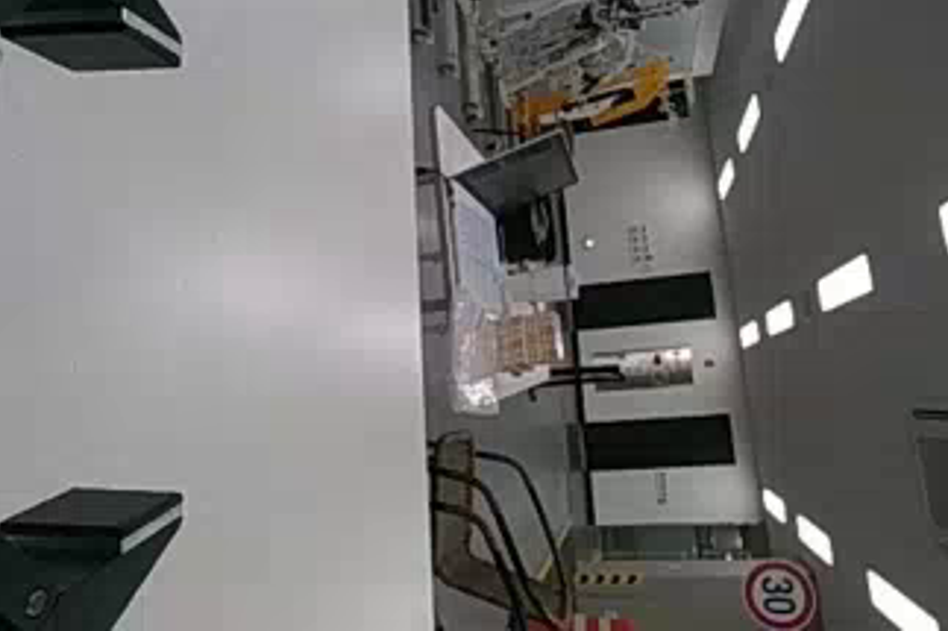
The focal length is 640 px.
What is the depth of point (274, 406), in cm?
37.7
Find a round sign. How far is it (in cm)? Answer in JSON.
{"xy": [779, 591], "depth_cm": 425.2}
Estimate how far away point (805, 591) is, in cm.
421.2
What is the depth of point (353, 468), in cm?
46.7
